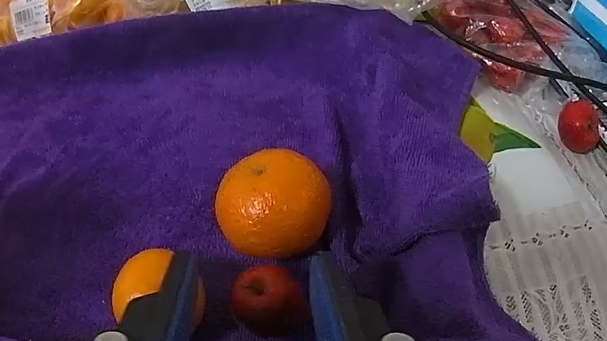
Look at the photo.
Q: Does the small red apple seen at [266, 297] measure more than 2 inches in width? Return a boolean.
A: False
Q: Where is the purple towel seen at [91, 149] vertically in the frame compared to the small red apple, up or down?
A: Up
Q: does moving the orange fruit seen at [274, 202] to the purple towel seen at [91, 149] mean bringing it closer to the camera or farther from the camera?
A: Farther
Q: State whether the small red apple lies to the right or left of the purple towel seen at [91, 149] as seen in the image.
A: Right
Q: If the purple towel seen at [91, 149] were picked up and set down at the orange fruit seen at [274, 202], which way would it have moved across the image: left or right?
A: Right
Q: The small red apple stays where it is. Does the orange fruit seen at [274, 202] need to move up or down in the image to get there?
A: Down
Q: For the small red apple to reach the purple towel seen at [91, 149], which depth direction relative to the camera is needed: farther or closer?
A: Farther
